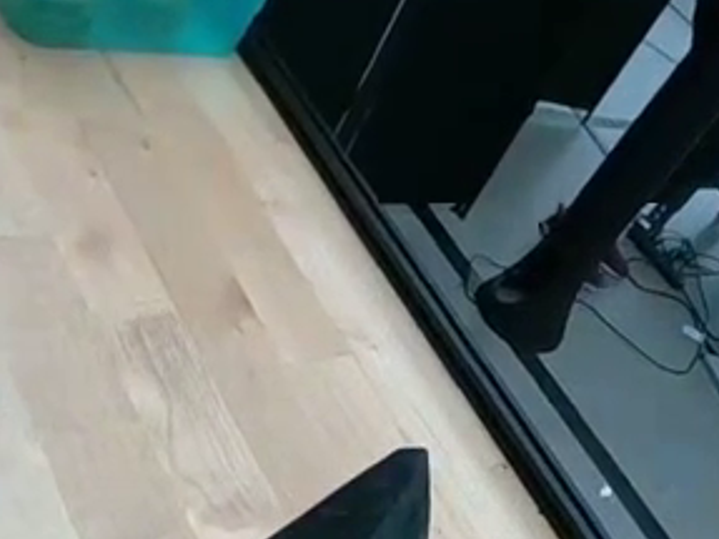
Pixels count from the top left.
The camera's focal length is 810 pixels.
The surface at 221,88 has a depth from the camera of 674 mm.
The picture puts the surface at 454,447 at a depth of 498 mm.
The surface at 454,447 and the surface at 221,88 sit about 346 mm from each other.
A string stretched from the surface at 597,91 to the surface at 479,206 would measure 866 mm.
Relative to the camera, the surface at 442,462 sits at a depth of 484 mm.
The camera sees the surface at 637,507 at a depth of 1747 mm.
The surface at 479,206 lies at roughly 2356 mm from the camera.
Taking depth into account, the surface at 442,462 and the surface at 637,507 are 1454 mm apart.
